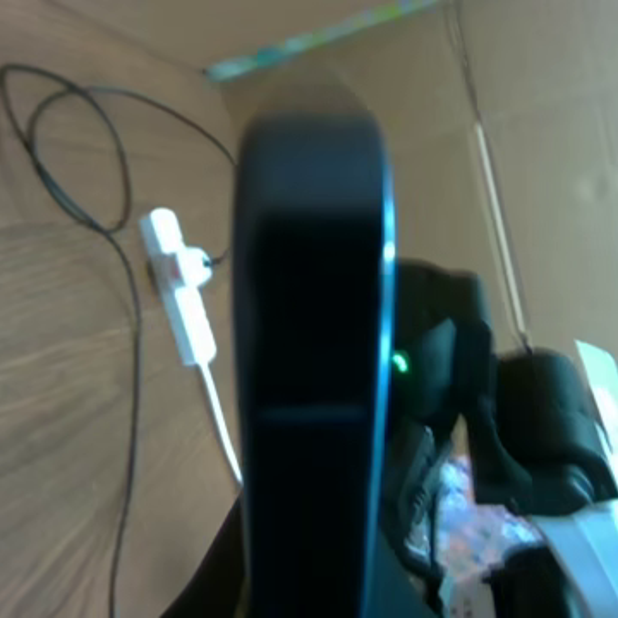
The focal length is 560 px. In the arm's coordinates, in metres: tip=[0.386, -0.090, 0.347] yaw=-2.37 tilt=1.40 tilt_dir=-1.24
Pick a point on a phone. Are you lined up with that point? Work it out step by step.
Phone: at (313, 327)
Going straight down, the gripper lands: left of the picture
Gap right in the picture ≈ -0.051 m (measured in the arm's xy plane; from this camera angle, the point appears right of the landing spot)
Gap up in the picture ≈ -0.002 m
Picture right, in the arm's axes = (cos(yaw), sin(yaw)) = (cos(-2.37), sin(-2.37)) = (-0.717, -0.697)
Picture up, in the arm's axes = (-sin(yaw), cos(yaw)) = (0.697, -0.717)
Move = gap right × picture right + gap up × picture up = -0.051 × (-0.717, -0.697) + (-0.002) × (0.697, -0.717) = (0.035, 0.037) m
Target = tip + move = (0.386, -0.090) + (0.035, 0.037) = (0.421, -0.053) m
Length of the move = √(0.035² + 0.037²) = 0.051 m
Lined up (within 0.02 m)? 0.051 ≥ 0.02, so no
